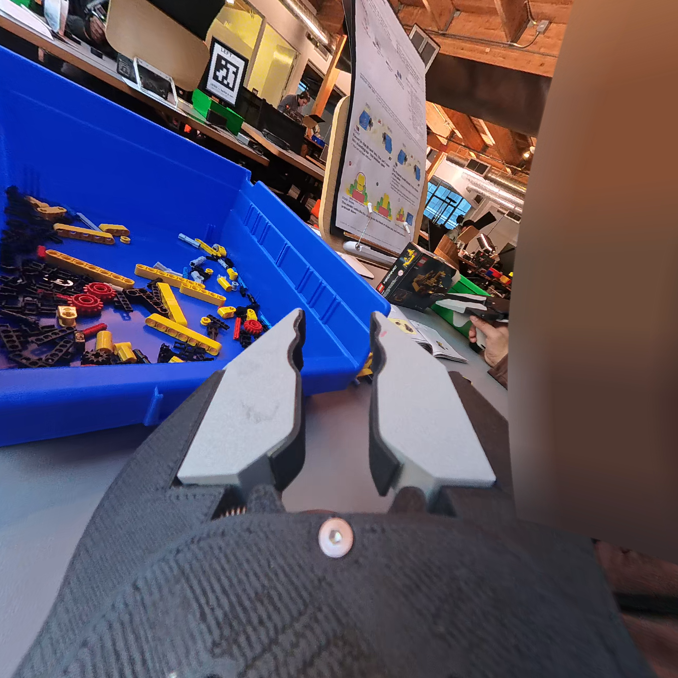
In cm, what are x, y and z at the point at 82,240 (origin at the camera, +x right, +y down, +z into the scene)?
(-22.2, -8.6, 24.7)

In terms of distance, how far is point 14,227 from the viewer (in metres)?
0.21

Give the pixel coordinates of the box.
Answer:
(418, 279)

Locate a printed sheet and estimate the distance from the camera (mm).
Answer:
(385, 128), 515 mm

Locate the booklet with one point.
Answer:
(433, 337)

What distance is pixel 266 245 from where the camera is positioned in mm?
311

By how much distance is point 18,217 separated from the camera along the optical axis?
22.6cm

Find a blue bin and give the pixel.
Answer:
[110,399]

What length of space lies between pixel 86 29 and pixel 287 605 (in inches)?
90.02

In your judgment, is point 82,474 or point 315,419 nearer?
point 82,474

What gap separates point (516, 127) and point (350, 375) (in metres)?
5.26

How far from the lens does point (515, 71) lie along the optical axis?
148.29 inches

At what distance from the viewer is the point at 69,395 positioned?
101mm

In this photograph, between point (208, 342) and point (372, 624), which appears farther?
point (208, 342)

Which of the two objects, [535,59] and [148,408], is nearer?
[148,408]

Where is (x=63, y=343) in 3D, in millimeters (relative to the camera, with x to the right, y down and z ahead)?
(-155, 2, 160)

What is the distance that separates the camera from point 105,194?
0.28m

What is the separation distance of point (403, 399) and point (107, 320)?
0.699ft

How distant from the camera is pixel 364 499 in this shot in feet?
0.63

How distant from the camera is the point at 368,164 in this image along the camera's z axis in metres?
0.50
